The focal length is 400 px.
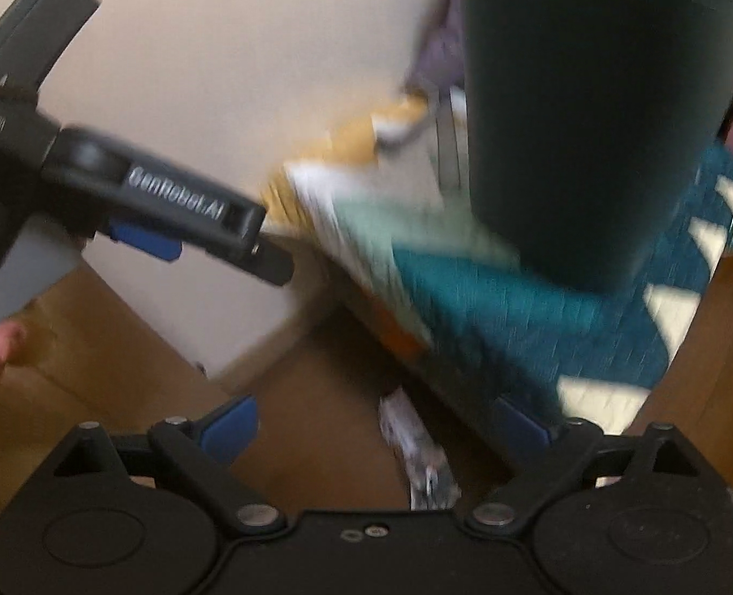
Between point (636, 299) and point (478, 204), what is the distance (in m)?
0.180

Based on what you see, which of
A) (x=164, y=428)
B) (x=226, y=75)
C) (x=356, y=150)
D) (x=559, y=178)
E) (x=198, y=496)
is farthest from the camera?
(x=356, y=150)

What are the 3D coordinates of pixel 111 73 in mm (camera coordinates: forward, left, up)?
(309, 268, 236)

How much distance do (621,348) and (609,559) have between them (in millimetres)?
318

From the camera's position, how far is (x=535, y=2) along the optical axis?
6.71 inches

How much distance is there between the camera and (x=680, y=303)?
1.020 feet

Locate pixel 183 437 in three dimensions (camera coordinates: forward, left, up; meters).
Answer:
(0.082, 0.043, -0.032)

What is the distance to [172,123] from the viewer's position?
0.398 m

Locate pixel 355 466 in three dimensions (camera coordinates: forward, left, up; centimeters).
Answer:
(65.1, 2.1, -29.3)

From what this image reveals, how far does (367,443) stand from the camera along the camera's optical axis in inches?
26.48

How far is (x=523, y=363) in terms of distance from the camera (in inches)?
12.03

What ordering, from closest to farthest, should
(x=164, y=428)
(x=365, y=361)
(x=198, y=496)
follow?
(x=198, y=496) < (x=164, y=428) < (x=365, y=361)

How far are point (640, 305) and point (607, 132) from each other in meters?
0.196

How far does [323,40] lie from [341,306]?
1.712 feet

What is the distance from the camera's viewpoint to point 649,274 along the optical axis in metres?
0.333

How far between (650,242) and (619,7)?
0.624 ft

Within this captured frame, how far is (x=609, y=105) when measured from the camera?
7.19 inches

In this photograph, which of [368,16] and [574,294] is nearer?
[574,294]

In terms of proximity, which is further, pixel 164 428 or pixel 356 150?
pixel 356 150

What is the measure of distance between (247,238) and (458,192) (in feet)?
1.105

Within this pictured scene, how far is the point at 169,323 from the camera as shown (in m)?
0.588

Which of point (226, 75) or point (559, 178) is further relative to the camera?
point (226, 75)

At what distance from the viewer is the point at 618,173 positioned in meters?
0.212
